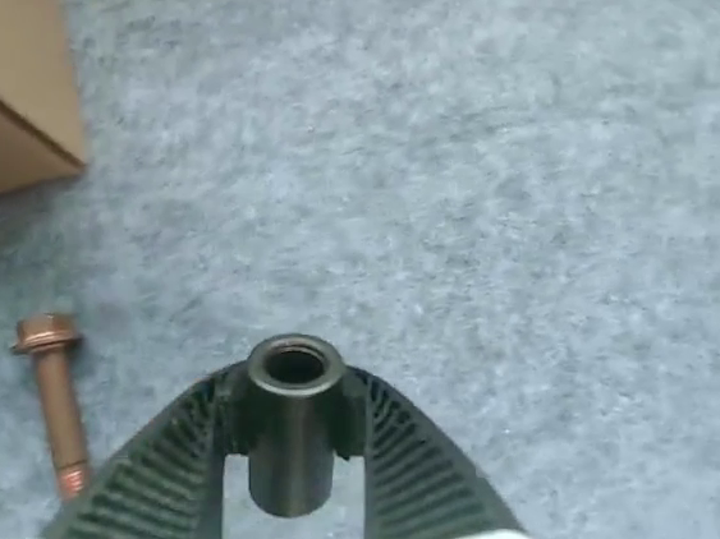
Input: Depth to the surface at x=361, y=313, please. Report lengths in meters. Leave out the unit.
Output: 0.179
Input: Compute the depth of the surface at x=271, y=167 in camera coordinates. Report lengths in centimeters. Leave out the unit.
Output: 19.0
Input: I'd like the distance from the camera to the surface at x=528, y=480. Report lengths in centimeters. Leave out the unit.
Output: 16.8
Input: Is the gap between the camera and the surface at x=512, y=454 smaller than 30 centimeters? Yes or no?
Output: yes
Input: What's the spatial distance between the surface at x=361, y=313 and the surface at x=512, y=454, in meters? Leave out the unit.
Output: 0.061
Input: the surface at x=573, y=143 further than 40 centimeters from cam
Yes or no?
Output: no
